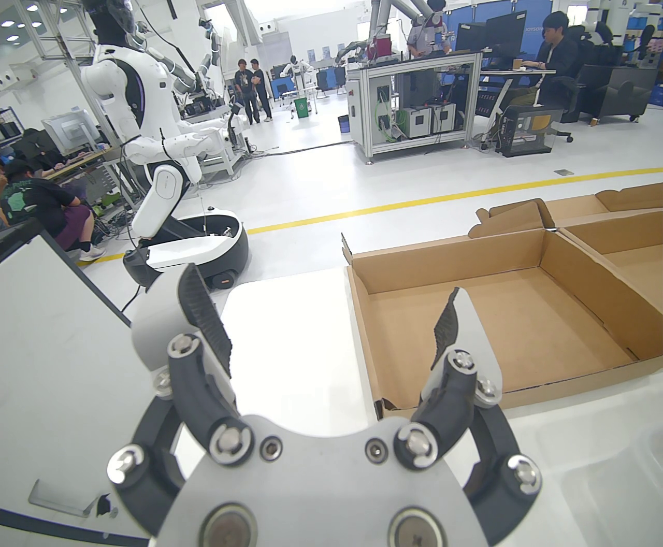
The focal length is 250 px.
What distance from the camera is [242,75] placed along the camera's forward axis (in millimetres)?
4989

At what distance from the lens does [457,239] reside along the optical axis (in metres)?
0.392

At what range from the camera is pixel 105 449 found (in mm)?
433

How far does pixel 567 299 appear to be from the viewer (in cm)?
33.4

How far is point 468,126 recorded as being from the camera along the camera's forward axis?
2.708m

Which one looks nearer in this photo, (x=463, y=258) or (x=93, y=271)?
(x=463, y=258)

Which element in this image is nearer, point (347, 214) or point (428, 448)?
point (428, 448)

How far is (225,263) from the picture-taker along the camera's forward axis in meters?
1.510

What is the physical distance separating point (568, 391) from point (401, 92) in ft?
11.355

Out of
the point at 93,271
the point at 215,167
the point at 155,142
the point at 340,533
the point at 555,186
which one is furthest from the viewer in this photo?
the point at 215,167

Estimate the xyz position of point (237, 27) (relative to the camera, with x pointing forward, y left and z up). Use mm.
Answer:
(4434, 1655, 4788)

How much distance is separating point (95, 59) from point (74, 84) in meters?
4.233

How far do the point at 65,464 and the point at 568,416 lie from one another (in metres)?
0.715

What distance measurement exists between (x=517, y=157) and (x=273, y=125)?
4804 millimetres

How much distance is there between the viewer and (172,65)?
259.6cm

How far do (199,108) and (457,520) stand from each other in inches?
173.01

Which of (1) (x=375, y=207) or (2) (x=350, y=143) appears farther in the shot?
(2) (x=350, y=143)

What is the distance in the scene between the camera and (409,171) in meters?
2.543

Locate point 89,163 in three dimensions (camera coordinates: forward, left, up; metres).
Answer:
(3.114, 3.142, 1.518)

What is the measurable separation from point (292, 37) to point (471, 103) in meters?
4.296

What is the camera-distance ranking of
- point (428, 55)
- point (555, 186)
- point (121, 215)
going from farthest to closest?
point (121, 215) → point (428, 55) → point (555, 186)

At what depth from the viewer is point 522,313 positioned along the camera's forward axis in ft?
1.090

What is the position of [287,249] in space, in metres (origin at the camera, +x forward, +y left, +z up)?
(1.851, 0.269, 0.201)
